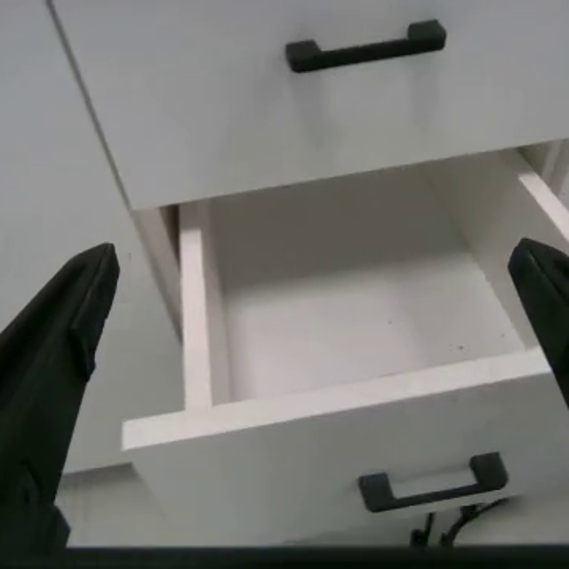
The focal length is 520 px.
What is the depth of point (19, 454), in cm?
8.0
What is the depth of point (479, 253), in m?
0.580
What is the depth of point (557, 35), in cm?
37.3
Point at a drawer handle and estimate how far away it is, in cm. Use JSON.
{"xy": [425, 32], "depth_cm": 34.4}
